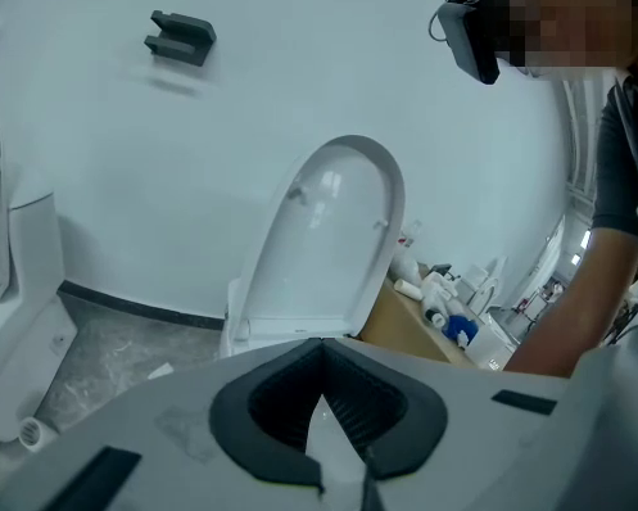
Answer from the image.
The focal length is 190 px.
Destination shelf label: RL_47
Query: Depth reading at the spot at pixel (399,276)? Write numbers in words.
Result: Sixty-three centimetres
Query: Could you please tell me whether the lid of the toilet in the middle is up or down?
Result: It is up.
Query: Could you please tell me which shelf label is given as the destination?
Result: The destination shelf label is RL_47.
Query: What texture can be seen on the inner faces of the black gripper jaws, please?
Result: Ridged, with fine parallel lines
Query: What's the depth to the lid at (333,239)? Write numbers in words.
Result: Forty-seven centimetres
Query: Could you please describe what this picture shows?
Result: A gripper's view of a white toilet against a pale wall, with another white fixture on the left, a box of assorted items on the right, and a person's arm at the right edge.
